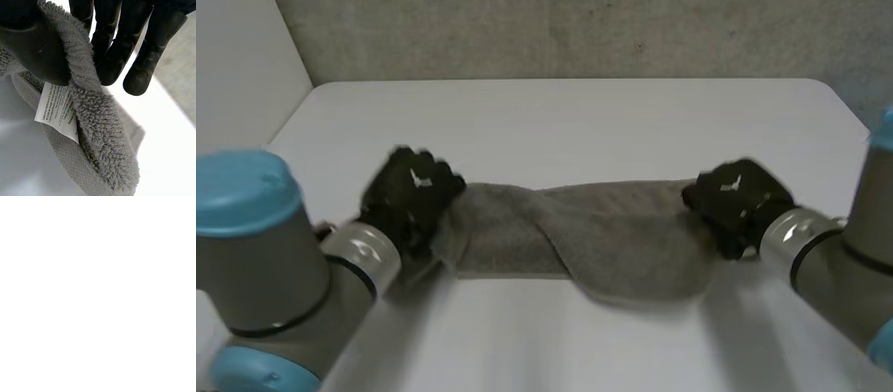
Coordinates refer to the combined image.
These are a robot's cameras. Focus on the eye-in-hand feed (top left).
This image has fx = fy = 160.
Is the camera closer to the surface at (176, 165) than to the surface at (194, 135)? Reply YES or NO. YES
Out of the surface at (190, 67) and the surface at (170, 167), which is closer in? the surface at (170, 167)
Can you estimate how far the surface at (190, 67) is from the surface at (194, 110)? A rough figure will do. 16 cm
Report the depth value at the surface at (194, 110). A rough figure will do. 62 cm
